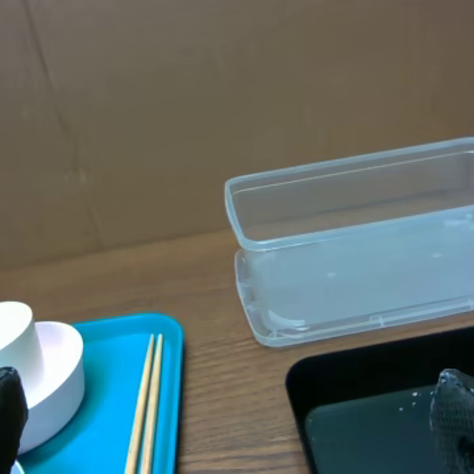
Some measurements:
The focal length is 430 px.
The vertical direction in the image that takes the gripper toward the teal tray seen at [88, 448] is down.
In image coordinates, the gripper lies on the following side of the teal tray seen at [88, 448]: right.
